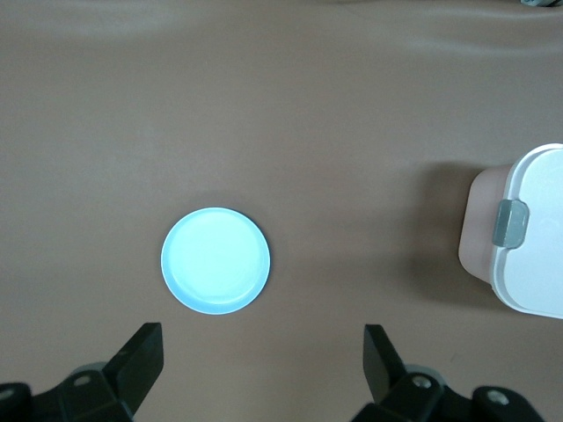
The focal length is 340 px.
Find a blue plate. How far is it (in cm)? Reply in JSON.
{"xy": [215, 254], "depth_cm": 59.8}
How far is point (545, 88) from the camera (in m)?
0.61
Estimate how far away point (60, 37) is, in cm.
56.6
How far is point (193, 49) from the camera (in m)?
0.58
